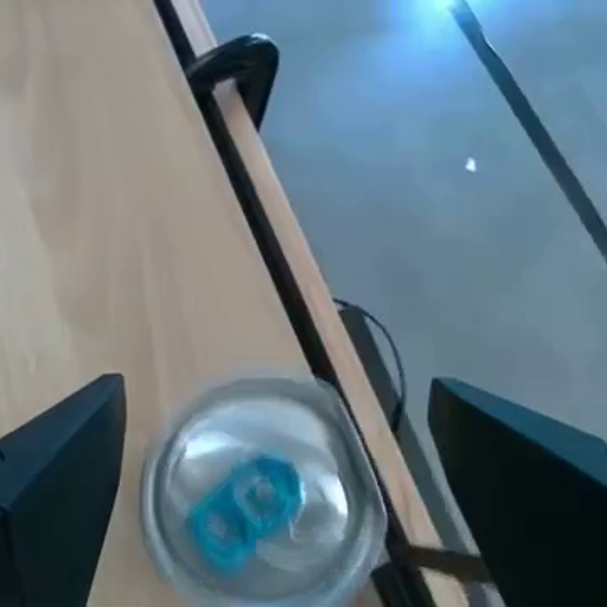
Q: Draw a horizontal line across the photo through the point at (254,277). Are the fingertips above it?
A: no
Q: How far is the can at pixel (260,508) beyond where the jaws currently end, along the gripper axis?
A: 8.6 cm
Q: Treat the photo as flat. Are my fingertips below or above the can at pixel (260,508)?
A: above
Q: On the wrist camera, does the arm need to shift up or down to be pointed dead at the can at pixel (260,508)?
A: down
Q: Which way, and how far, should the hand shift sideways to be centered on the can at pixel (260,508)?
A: 0.2 cm to the left
